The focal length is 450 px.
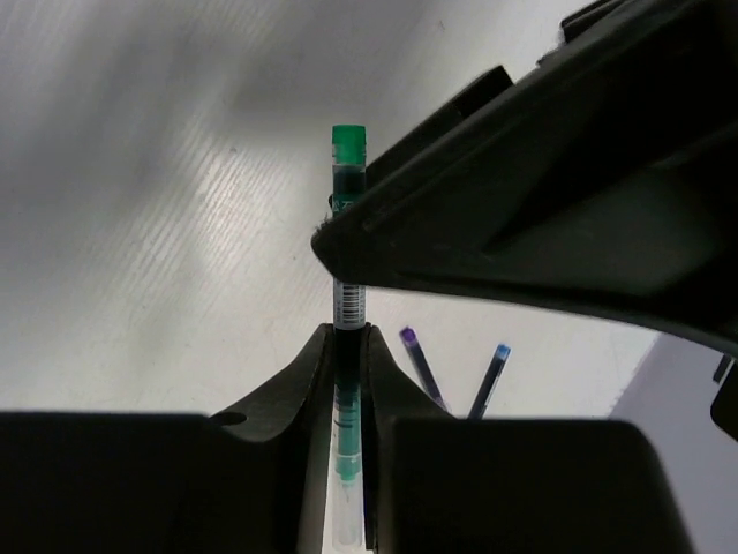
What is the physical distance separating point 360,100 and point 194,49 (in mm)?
91

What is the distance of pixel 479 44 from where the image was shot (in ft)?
0.933

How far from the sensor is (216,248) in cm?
24.7

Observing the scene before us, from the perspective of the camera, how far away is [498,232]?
91 millimetres

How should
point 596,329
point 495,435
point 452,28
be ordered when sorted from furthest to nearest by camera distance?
point 596,329
point 452,28
point 495,435

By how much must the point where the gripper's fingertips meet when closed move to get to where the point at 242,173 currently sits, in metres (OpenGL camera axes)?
(-0.061, 0.075, -0.090)

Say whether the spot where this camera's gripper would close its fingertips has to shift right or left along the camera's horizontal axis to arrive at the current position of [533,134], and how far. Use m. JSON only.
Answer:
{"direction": "right", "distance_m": 0.036}

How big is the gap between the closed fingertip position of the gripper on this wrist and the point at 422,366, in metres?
0.224

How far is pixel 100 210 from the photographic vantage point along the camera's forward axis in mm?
212

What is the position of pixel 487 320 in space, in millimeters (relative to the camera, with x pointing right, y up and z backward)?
(101, -31, -388)

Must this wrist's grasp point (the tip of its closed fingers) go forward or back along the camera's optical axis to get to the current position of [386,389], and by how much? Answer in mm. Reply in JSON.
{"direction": "back", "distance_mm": 59}

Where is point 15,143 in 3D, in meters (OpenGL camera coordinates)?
(-0.149, 0.059, -0.187)

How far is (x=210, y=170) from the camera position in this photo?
23.1 centimetres

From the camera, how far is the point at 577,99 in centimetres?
7.9

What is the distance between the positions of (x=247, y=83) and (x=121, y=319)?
137 millimetres

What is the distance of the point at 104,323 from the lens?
232mm

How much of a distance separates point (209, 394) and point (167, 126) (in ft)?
0.514

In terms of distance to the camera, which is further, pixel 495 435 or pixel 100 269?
pixel 100 269

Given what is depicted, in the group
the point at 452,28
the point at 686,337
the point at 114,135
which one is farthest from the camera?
the point at 452,28

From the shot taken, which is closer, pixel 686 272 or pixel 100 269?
pixel 686 272

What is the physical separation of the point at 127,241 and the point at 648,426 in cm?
62.5

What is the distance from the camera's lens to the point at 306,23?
0.228 m

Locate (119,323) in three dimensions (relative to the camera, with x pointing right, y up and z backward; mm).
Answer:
(-131, -21, -236)

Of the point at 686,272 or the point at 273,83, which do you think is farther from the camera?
the point at 273,83

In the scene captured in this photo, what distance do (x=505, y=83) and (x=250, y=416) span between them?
5.65 inches

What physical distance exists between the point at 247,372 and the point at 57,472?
26.4 centimetres

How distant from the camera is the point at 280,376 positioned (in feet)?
0.323
